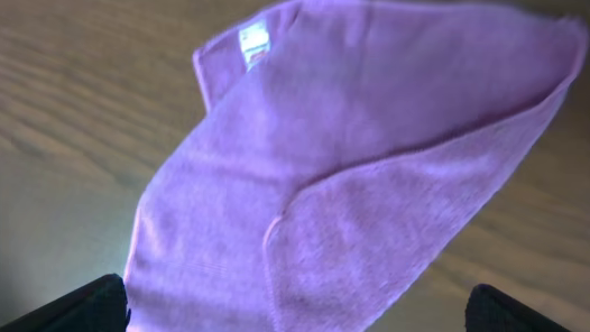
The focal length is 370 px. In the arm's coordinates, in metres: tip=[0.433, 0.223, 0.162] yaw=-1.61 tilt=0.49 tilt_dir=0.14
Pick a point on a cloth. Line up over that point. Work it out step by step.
Cloth: pixel (369, 128)
Going straight down, the gripper lands at: (318, 237)
Offset right in the picture: about 0.036 m
Offset up in the picture: about 0.078 m
Picture right, in the arm's axes = (cos(yaw), sin(yaw)) = (cos(-1.61), sin(-1.61)) = (-0.039, -0.999)
Picture up, in the arm's axes = (-sin(yaw), cos(yaw)) = (0.999, -0.039)
Move = offset right * picture right + offset up * picture up = 0.036 * (-0.039, -0.999) + 0.078 * (0.999, -0.039) = (0.077, -0.039) m
New position = tip + move = (0.433, 0.223) + (0.077, -0.039) = (0.510, 0.184) m
Distance to move = sqrt(0.077^2 + (-0.039)^2) = 0.086 m
Already lined up (within 0.02 m)? 0.086 >= 0.02, so no
